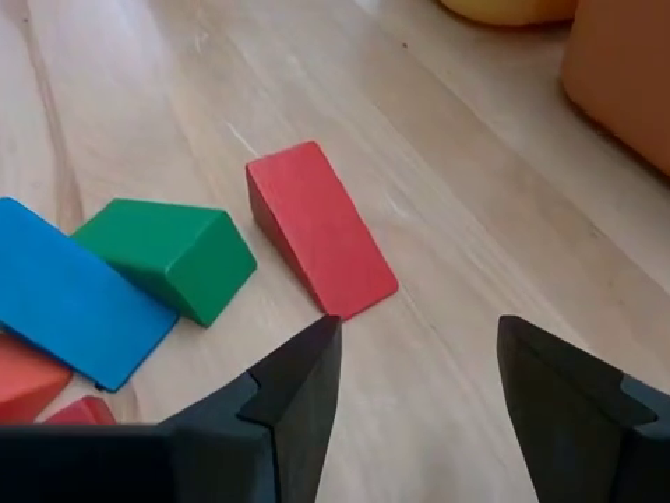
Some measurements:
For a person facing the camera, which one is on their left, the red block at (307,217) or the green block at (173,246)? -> the red block
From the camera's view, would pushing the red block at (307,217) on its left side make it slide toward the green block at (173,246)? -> no
